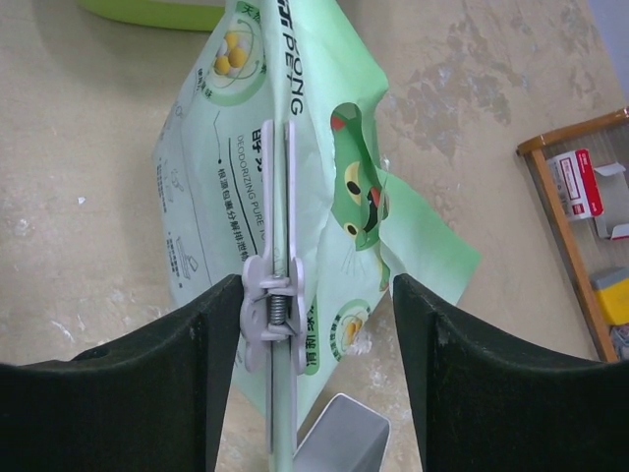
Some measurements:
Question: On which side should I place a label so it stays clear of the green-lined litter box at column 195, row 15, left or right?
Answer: Right

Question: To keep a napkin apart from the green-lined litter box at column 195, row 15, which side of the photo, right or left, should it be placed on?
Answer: Right

